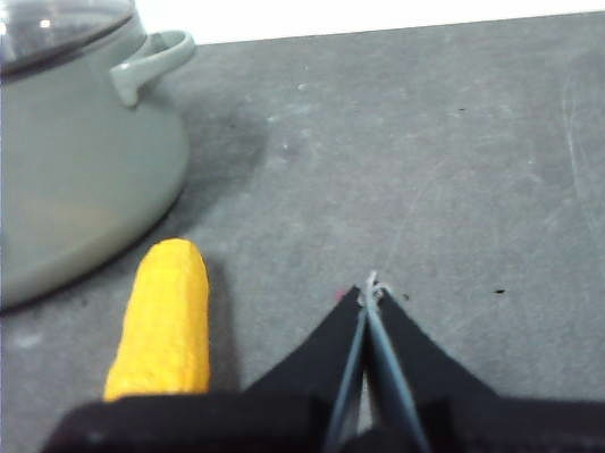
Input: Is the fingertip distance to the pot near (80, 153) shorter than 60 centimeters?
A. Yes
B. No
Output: A. Yes
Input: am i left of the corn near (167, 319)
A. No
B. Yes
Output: A. No
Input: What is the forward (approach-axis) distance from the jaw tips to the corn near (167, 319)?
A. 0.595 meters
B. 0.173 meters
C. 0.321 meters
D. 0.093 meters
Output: D. 0.093 meters
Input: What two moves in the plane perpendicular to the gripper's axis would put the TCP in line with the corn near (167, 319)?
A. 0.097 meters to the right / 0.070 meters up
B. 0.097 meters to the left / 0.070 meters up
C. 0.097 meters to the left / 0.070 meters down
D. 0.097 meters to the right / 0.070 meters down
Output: C. 0.097 meters to the left / 0.070 meters down
